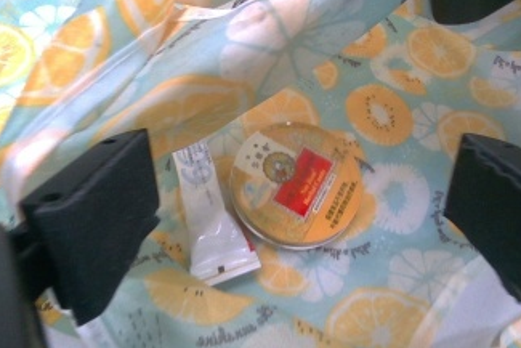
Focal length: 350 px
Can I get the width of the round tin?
69 millimetres
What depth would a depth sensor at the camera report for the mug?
This photo doesn't show any mug.
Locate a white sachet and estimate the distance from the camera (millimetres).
(214, 218), 179 millimetres
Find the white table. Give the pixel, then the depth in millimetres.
I don't see a white table.
